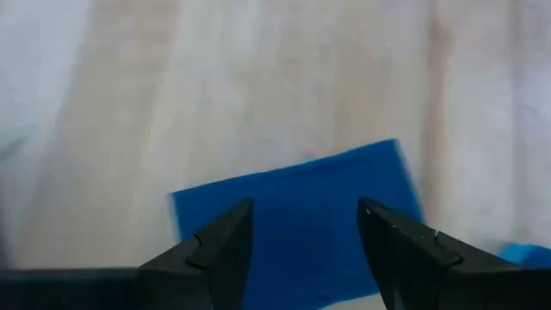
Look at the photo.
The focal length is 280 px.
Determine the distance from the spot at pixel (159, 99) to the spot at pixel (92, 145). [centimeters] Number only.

4

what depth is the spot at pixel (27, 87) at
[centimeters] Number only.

14

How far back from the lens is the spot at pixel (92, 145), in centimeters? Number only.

14

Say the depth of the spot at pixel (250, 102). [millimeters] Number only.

146

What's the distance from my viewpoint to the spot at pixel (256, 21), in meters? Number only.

0.16

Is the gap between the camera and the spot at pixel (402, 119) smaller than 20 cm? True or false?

True.

